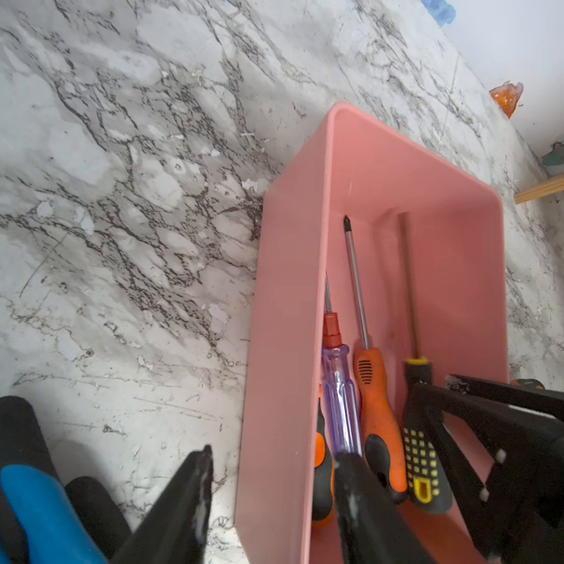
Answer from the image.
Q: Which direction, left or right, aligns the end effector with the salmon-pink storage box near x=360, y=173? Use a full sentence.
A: The salmon-pink storage box near x=360, y=173 is positioned to the gripper's right.
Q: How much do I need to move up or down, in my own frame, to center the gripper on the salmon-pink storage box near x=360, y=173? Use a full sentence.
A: Looking through the wrist camera, the vertical separation between the gripper's forward line and the salmon-pink storage box near x=360, y=173 is 5.9 centimeters up.
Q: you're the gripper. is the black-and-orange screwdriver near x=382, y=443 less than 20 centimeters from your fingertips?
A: yep
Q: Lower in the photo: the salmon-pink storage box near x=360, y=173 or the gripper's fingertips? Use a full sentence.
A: In the photo, the gripper's fingertips appear lower than the salmon-pink storage box near x=360, y=173.
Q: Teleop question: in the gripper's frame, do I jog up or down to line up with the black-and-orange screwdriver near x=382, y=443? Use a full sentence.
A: For pointing at the black-and-orange screwdriver near x=382, y=443, the required vertical shift in gripper coordinates is down.
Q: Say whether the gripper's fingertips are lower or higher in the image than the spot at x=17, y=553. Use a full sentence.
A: The gripper's fingertips are higher in the image.
